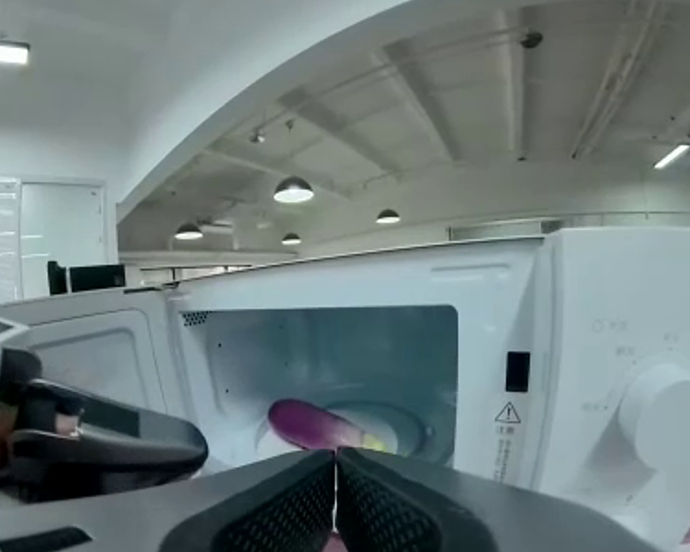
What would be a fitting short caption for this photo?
Gripper in front of an open microwave
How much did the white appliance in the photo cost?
The photo can't tell.
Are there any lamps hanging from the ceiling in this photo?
Yes, several dome-shaped lamps hang from the ceiling.
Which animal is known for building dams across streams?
The beaver
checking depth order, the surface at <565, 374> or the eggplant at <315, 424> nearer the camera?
surface at <565, 374>
